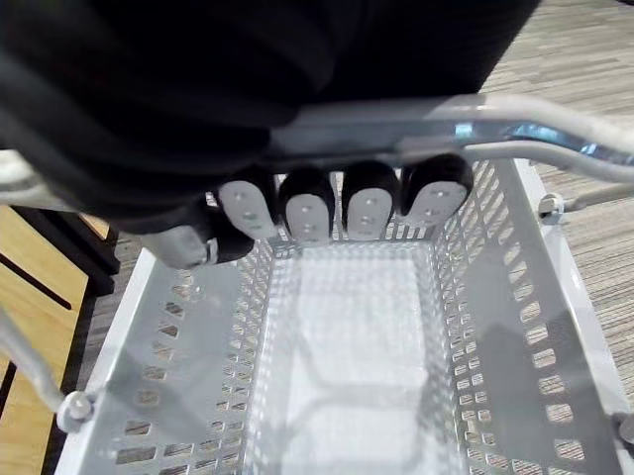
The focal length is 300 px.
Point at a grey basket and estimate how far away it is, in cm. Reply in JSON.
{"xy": [401, 353], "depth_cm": 32.3}
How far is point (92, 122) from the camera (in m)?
0.049
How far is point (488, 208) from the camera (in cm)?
23.4
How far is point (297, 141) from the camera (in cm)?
7.1
